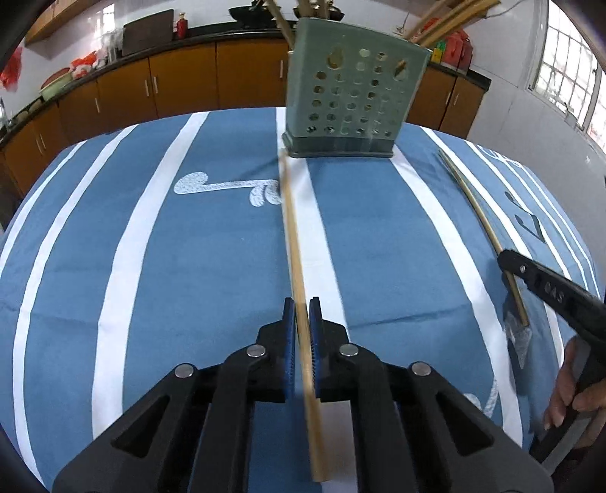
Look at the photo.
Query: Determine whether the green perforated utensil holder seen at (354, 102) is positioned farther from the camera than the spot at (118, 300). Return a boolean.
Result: True
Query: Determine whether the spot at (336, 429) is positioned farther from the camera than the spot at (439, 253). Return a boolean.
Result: False
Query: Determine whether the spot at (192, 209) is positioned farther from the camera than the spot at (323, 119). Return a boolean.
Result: False
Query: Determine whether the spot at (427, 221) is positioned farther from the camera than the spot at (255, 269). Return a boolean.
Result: True
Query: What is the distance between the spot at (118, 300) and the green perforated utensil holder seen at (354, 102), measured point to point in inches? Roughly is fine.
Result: 10
